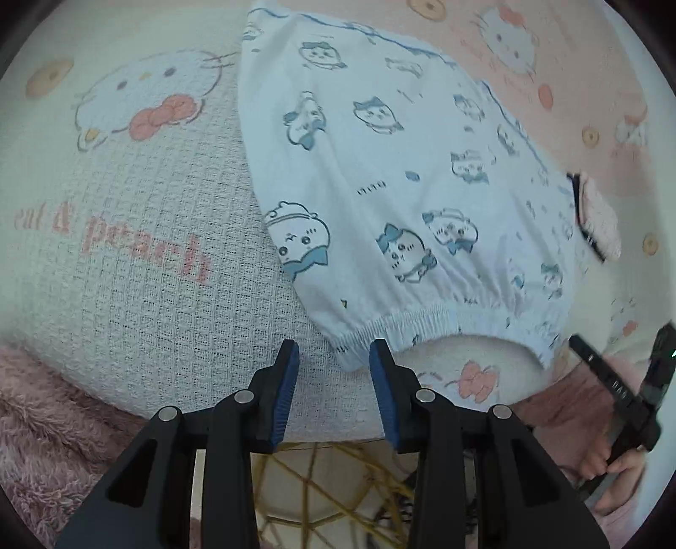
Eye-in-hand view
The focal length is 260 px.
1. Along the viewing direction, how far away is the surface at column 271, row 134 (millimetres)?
The surface at column 271, row 134 is at a depth of 143 mm.
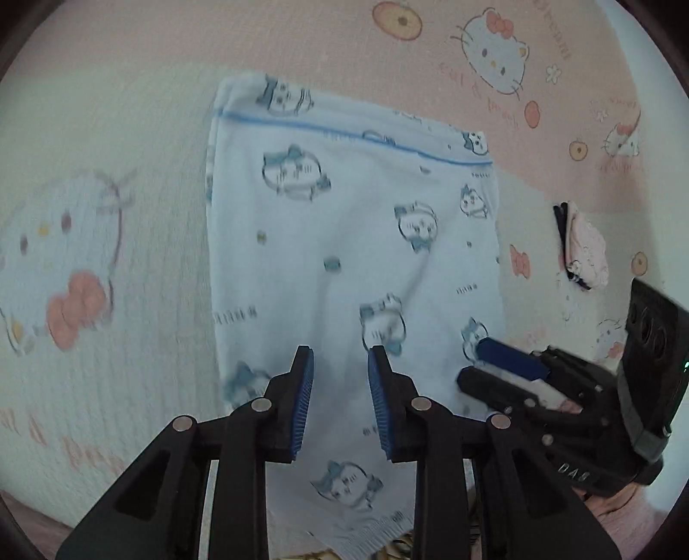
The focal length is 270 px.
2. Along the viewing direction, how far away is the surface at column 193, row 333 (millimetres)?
The surface at column 193, row 333 is at a depth of 120 mm.
